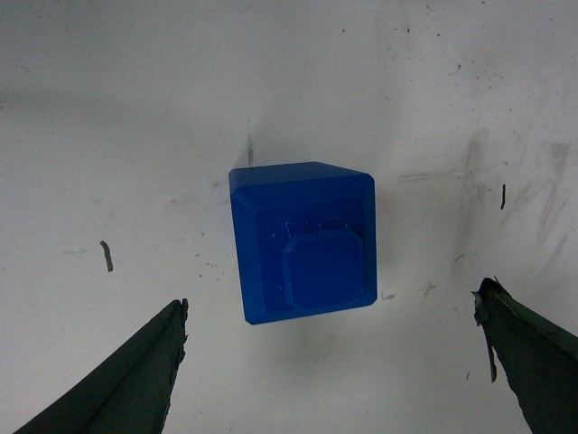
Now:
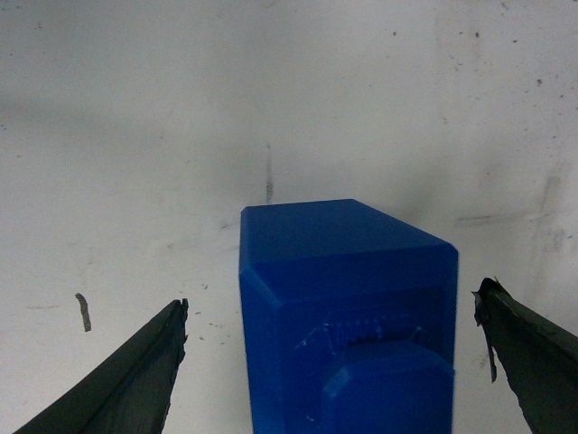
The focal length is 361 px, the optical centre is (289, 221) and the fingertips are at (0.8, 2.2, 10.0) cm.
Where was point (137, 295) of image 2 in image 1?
[149, 241]
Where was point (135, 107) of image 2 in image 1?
[142, 92]
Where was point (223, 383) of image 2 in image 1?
[219, 312]
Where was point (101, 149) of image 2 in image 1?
[117, 126]
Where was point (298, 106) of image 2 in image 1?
[270, 89]
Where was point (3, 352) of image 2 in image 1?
[44, 289]
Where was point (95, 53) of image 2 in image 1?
[110, 50]
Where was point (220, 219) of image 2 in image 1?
[212, 179]
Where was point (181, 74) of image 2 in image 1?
[178, 65]
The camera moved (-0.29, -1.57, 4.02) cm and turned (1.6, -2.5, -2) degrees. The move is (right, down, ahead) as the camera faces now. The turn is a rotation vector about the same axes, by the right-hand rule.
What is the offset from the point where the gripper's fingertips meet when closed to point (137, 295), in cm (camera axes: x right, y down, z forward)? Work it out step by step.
Match in image 1: (149, 241)
Lens distortion: small
Corrected for the turn = (149, 241) rotated by (-1.6, 2.5, 2) degrees = (166, 246)
Shift in y = 246 − 295 = -49 px
Pixels from centre = 246 − 221 = 25 px
Depth = (focal length × move down − pixels from centre × move ahead) / shift = (361 × (-1.57) − 25 × 4.02) / (-49) = (-566.77 − 100.5) / (-49) = -667.27 / (-49) = 13.6 cm
Right of the camera = (x − centre x) × depth / focal length = (137 − 289) × 13.6 / 361 = -5.7 cm
Down from the camera = (y − centre y) × depth / focal length = (295 − 221) × 13.6 / 361 = 2.8 cm
From the fingertips = (right, down, depth) − fingertips = (-5.7, 2.8, 13.6) − (0.8, 2.2, 10.0) = (-6.5, 0.6, 3.6) cm
Between the fingers? no
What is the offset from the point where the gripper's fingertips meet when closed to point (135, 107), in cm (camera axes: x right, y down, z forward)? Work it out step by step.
Match in image 1: (142, 92)
Lens distortion: small
Corrected for the turn = (142, 92) rotated by (-1.6, 2.5, 2) degrees = (166, 101)
Shift in x = 166 − 135 = 31 px
Pixels from centre = 166 − 289 = -123 px
Depth = (focal length × move right − pixels from centre × move ahead) / shift = (361 × (-0.29) − (-123) × 4.02) / 31 = (-104.69 − (-494.46)) / 31 = 389.77 / 31 = 12.6 cm
Right of the camera = (x − centre x) × depth / focal length = (135 − 289) × 12.6 / 361 = -5.4 cm
Down from the camera = (y − centre y) × depth / focal length = (107 − 221) × 12.6 / 361 = -4.0 cm
From the fingertips = (right, down, depth) − fingertips = (-5.4, -4.0, 12.6) − (0.8, 2.2, 10.0) = (-6.2, -6.2, 2.6) cm
Between the fingers? no
